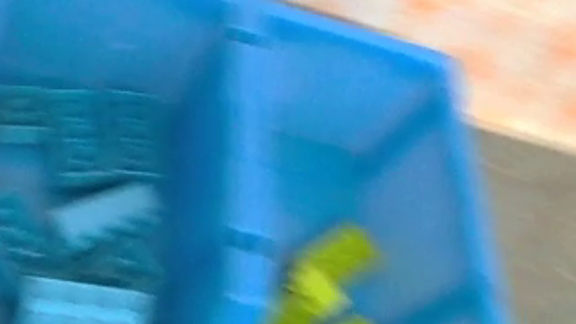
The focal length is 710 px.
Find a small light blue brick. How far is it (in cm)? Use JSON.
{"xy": [59, 310], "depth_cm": 36.9}
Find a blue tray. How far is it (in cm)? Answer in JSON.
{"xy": [310, 122], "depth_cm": 52.4}
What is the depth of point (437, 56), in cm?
47.3
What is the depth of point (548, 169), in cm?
63.8
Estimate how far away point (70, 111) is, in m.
0.46
